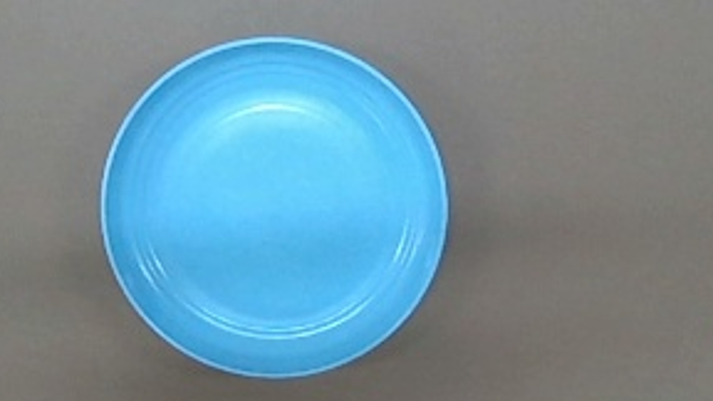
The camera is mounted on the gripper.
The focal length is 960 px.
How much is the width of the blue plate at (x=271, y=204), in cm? 20
